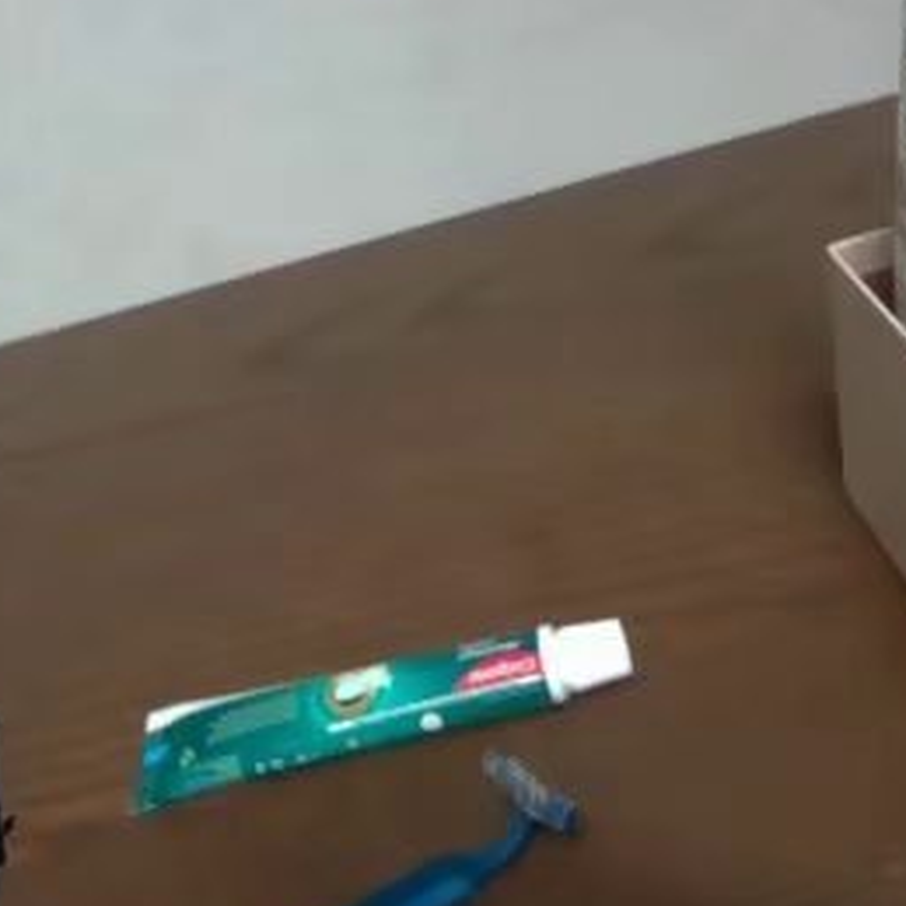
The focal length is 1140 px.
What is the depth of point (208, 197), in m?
0.591
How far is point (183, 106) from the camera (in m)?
0.565
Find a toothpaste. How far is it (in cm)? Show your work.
Pixel: (386, 708)
Edges: (140, 762), (628, 637)
Apparent size = √((628 − 140)² + (762 − 637)²) = 504 px
Actual size ≈ 14.5 cm
Depth = focal length × actual size ÷ apparent size = 1140 × 14.5 ÷ 504 = 32.8 cm
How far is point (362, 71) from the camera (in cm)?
57.5
